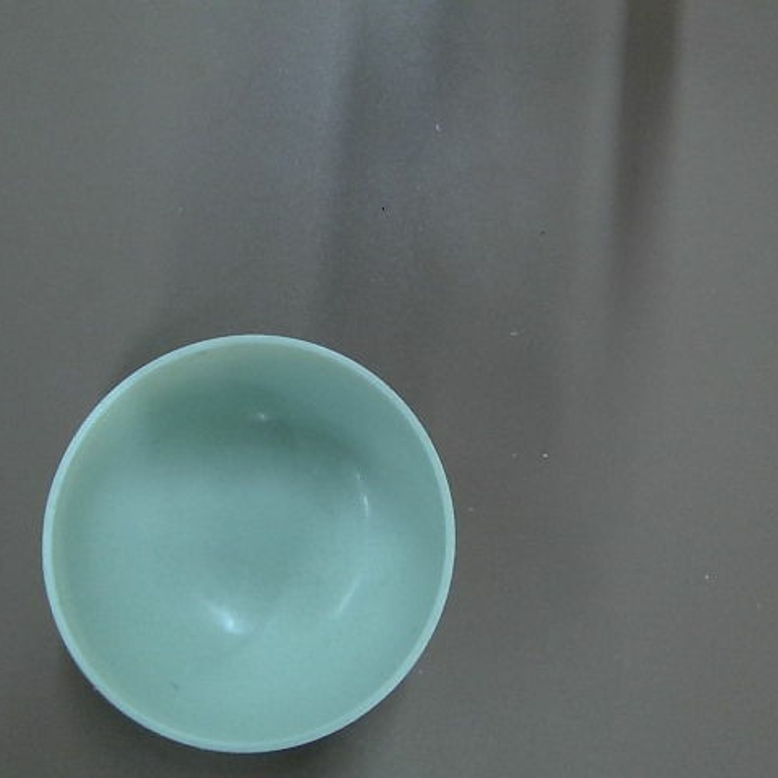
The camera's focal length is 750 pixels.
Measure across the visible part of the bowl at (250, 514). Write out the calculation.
Real size ~ 13.4 cm
Edge pixels: (42, 543), (453, 543)
Size in the image = 453 - 42 = 411 px
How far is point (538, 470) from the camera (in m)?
0.31
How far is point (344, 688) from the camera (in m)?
0.26
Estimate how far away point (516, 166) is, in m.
0.33
